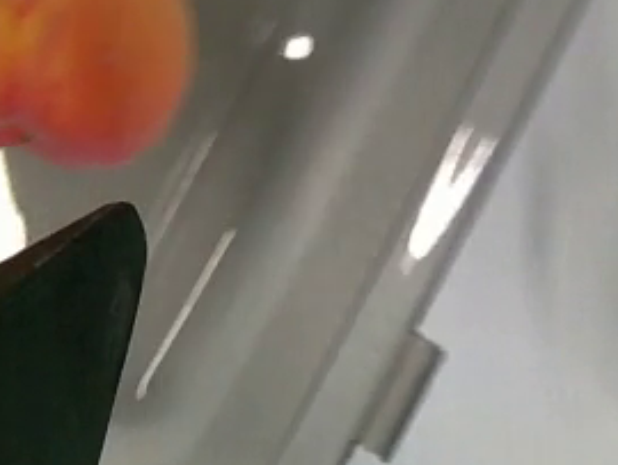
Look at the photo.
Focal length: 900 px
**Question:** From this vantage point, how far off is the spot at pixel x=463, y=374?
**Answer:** 0.348 meters.

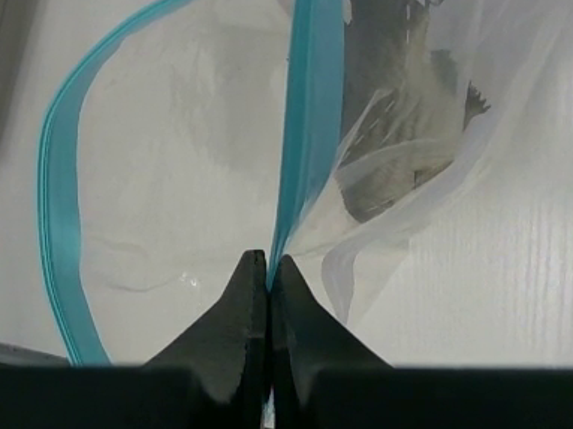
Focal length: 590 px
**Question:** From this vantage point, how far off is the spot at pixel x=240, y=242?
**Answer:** 0.352 meters.

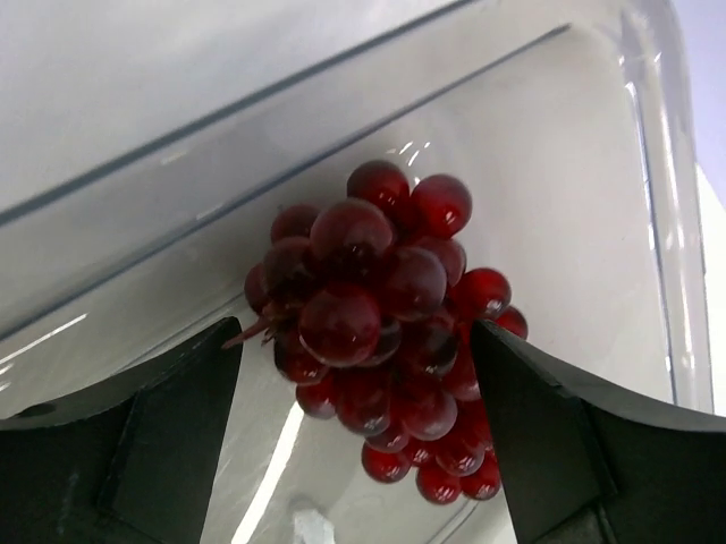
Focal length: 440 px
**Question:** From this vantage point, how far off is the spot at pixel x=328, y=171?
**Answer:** 0.169 meters.

